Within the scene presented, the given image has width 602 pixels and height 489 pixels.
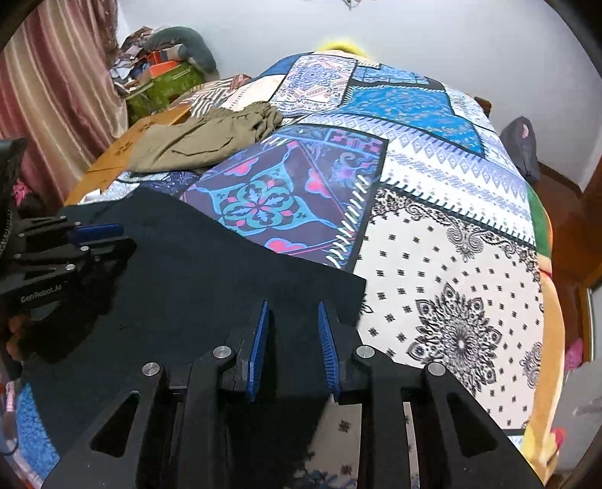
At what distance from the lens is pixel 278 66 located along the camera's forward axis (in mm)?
554

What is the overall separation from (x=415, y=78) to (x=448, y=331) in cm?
58.1

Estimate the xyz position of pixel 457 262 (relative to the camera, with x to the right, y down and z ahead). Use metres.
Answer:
(0.149, 0.016, 0.187)

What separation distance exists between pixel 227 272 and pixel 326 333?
3.48 inches

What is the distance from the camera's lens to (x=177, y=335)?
0.407 ft

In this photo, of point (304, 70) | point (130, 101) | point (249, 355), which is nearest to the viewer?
point (249, 355)

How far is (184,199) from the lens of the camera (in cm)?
23.5

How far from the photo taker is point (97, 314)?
12.9cm

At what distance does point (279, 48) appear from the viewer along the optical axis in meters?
1.099

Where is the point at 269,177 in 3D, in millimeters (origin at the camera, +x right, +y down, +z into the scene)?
(-33, -72, 245)

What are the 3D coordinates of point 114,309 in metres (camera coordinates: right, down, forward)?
(-0.142, 0.049, 0.133)

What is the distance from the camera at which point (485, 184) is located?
0.222m

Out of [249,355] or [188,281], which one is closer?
[249,355]

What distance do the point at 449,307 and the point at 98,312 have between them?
287mm

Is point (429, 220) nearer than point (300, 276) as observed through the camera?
No

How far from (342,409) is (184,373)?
85 millimetres

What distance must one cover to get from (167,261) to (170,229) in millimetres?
34

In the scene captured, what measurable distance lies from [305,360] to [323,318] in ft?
0.096

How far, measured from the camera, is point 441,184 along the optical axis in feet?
0.752

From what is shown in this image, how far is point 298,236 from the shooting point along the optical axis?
201 mm

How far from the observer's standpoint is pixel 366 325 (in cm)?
14.7

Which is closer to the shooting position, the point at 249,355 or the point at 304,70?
the point at 249,355

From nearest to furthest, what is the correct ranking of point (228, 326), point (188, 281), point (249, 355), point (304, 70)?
point (249, 355) → point (228, 326) → point (188, 281) → point (304, 70)
